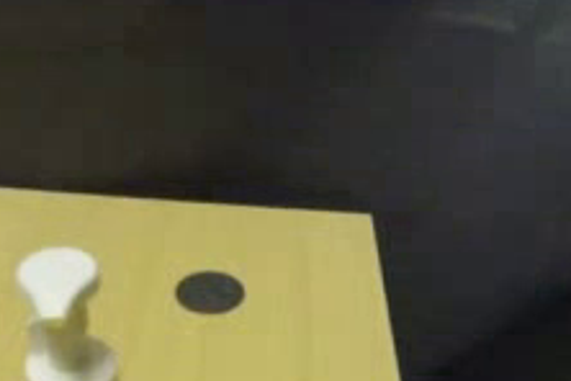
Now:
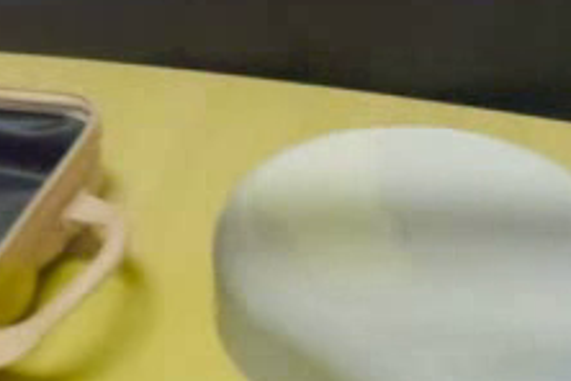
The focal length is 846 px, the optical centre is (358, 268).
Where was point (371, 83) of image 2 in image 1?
[37, 180]
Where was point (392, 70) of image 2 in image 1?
[53, 166]
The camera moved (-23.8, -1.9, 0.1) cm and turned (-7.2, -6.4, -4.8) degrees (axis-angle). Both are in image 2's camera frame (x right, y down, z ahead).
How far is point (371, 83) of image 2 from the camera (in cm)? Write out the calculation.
In image 1: (37, 180)
Lens distortion: too large to triangulate
Depth: about 83.6 cm
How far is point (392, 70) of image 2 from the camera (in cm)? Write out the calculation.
In image 1: (53, 166)
Lens distortion: too large to triangulate
Depth: about 82.4 cm
